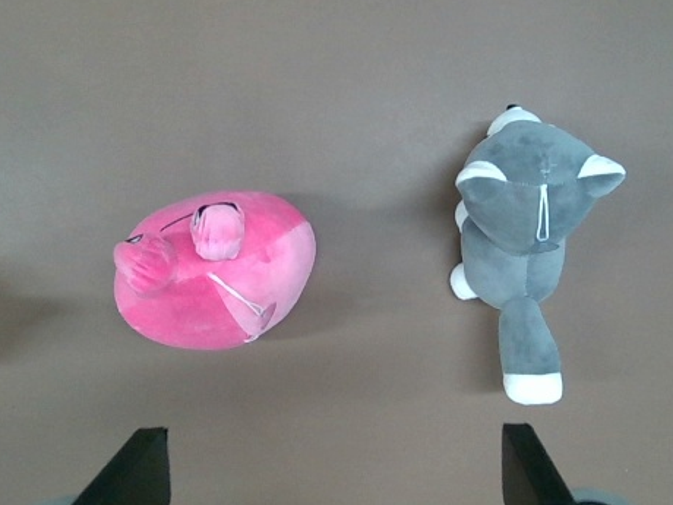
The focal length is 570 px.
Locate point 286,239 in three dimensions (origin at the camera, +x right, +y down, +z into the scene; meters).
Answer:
(-0.045, -0.012, 0.514)

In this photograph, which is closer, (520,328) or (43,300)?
(520,328)

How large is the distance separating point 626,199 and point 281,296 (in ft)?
1.263

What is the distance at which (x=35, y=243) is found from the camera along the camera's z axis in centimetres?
63.7

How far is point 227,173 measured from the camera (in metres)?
0.619

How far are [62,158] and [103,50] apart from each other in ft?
0.410

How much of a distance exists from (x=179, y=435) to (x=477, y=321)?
35.4 centimetres

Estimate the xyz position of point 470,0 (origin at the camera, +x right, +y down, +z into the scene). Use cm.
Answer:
(14.3, -27.0, 58.6)

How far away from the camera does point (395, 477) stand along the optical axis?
63.8 cm

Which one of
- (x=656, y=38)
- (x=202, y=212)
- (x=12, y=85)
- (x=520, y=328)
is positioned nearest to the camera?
(x=202, y=212)

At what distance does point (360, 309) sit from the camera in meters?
0.623

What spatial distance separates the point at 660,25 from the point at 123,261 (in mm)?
585

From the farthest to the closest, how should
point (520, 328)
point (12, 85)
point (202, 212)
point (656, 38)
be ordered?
point (12, 85)
point (656, 38)
point (520, 328)
point (202, 212)

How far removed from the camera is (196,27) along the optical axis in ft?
1.989

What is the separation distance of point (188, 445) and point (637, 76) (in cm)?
63.8

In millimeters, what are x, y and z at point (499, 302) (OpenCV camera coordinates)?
(160, 49, 547)

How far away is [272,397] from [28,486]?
293 millimetres

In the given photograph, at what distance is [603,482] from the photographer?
0.624 meters

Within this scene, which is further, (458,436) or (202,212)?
(458,436)

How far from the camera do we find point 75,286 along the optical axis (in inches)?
25.16

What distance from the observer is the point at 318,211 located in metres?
0.616

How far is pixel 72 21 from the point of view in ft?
2.013
